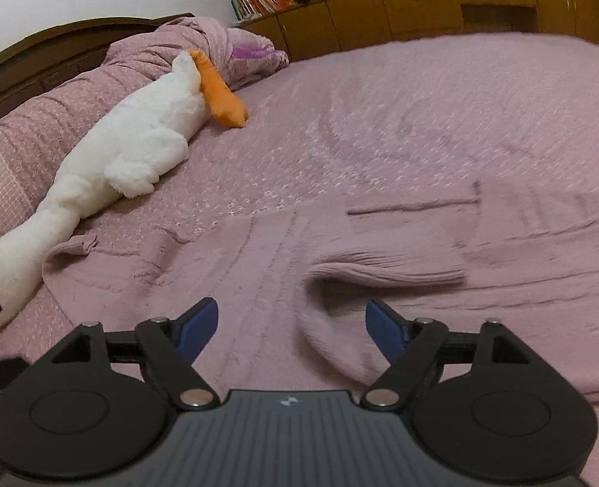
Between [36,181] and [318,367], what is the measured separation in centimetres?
71.0

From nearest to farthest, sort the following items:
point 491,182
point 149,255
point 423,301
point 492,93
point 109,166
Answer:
point 423,301, point 491,182, point 149,255, point 492,93, point 109,166

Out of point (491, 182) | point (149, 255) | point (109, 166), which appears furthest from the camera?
point (109, 166)

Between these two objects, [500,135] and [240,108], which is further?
[240,108]

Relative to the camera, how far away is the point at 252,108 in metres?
0.779

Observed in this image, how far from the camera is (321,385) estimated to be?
0.575 feet

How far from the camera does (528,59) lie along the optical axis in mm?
563

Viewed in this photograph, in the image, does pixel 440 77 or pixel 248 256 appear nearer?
pixel 248 256

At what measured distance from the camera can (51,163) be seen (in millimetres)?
538

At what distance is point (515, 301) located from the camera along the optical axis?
0.550ft

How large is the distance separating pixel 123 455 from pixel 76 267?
48.8 cm

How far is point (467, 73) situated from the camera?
1.809 ft

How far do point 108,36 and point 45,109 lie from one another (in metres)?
0.915

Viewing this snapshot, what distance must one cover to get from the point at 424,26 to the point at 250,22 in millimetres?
1284

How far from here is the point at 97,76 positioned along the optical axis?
659 millimetres

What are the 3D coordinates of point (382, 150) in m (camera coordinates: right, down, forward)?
(0.108, -0.120, 0.389)

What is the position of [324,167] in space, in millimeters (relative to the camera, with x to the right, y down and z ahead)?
(33, -98, 400)

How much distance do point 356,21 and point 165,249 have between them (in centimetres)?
215.0

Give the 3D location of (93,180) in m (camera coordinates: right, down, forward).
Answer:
(-0.395, -0.117, 0.503)

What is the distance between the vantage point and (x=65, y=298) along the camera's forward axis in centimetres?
34.8

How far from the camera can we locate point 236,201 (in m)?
0.404

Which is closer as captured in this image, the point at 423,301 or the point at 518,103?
the point at 423,301

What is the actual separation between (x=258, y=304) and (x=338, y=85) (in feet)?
2.141
